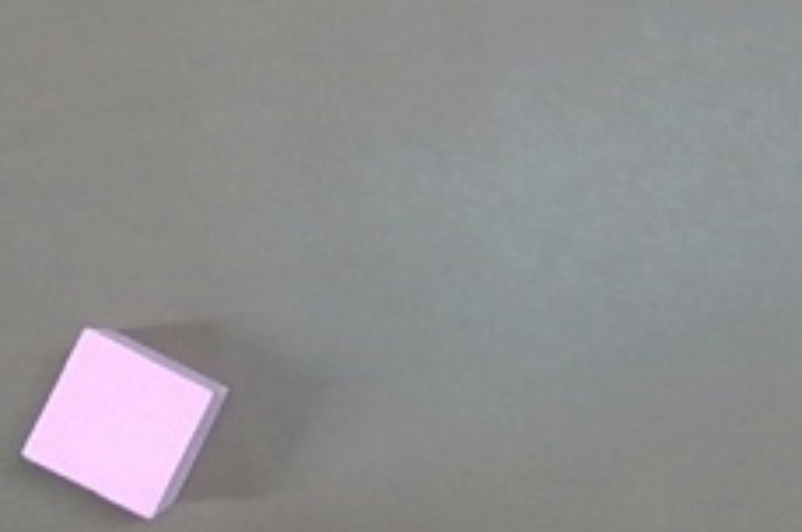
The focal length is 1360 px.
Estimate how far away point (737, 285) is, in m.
0.628
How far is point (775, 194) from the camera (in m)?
0.629
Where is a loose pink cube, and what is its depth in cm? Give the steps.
Location: (124, 421)
Edges: (53, 385), (197, 457)
Apparent span = sqrt((197 - 53)^2 + (457 - 385)^2) = 161 px
Physical span ≈ 6.6 cm
Distance from the camera = focal length * physical span / apparent span = 1360 * 6.6 / 161 = 55.8 cm
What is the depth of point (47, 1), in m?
0.620
